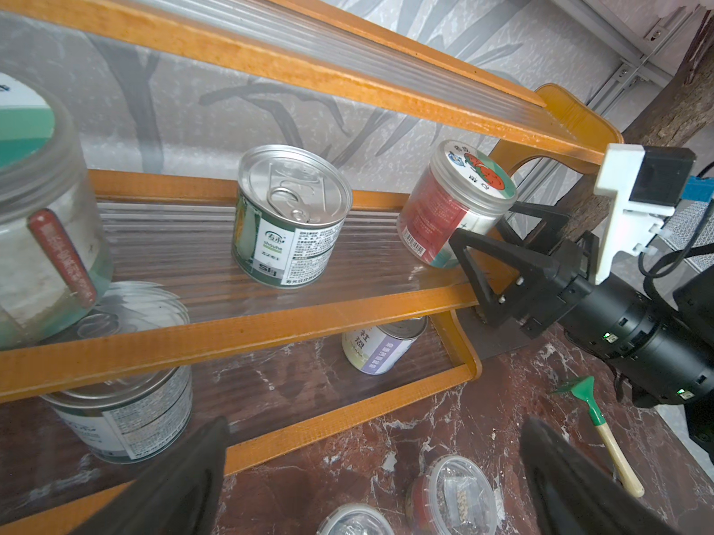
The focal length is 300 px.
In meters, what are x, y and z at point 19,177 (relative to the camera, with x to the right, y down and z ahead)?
(-0.119, -0.030, 0.112)

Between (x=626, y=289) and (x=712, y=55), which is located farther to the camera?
(x=712, y=55)

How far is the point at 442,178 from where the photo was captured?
0.251 m

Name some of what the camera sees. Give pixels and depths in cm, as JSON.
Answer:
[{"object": "small green-headed rake", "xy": [603, 435], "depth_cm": 42.2}]

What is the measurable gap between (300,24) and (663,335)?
0.310 m

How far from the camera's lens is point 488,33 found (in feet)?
1.474

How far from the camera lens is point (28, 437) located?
0.242 metres

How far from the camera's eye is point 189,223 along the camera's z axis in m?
0.228

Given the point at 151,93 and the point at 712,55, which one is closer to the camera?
the point at 712,55

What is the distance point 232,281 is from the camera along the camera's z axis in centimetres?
21.0

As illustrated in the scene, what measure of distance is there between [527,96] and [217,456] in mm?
355

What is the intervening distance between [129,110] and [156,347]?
32.7 centimetres

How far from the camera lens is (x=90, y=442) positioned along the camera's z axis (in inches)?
7.92

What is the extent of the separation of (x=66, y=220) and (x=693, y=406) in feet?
1.322

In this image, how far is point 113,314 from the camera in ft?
0.567

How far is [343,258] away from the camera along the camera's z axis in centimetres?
26.3

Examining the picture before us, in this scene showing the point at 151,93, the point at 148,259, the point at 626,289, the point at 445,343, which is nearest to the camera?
the point at 148,259

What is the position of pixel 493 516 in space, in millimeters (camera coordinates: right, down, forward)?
(124, 210, 265)
